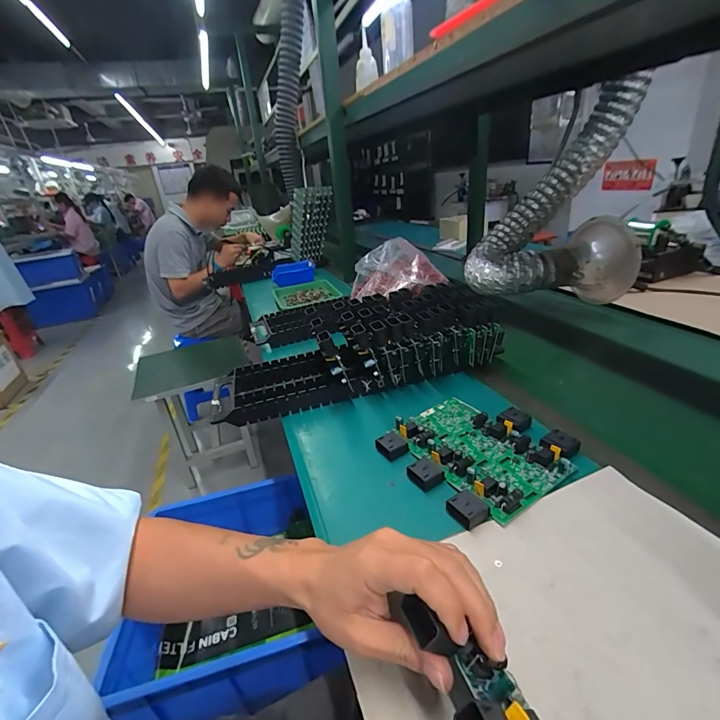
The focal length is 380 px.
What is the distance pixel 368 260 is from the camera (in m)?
0.942

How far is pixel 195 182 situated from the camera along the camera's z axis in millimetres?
1671

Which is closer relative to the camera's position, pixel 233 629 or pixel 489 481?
pixel 489 481

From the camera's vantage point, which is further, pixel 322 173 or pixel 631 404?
pixel 322 173

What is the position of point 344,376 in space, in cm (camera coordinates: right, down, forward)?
(-2.3, 2.5, 55.1)

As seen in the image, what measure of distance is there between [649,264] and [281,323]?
86.9cm

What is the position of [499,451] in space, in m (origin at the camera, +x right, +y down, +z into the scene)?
(0.160, 0.105, 0.439)

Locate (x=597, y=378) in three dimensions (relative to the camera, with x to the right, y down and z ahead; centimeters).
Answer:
(36.1, 2.8, 58.1)

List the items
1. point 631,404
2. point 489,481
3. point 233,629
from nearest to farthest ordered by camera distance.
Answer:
point 489,481, point 631,404, point 233,629

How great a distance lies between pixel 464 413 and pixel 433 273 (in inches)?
17.24

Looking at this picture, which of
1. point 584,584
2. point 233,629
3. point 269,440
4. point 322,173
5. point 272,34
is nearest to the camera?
point 584,584

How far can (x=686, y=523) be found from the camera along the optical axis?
0.337 meters

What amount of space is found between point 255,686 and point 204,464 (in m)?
1.065

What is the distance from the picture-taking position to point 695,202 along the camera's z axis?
6.365 feet

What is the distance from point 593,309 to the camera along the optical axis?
82.2cm

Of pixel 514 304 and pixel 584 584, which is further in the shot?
pixel 514 304

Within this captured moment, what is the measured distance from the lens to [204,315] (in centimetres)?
175.0

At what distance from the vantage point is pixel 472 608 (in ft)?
0.748

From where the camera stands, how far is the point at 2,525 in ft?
0.791

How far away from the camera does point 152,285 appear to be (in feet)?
5.592

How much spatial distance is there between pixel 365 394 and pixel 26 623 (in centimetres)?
42.8

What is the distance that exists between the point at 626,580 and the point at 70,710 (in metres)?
0.396

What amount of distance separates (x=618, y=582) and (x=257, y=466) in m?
1.499
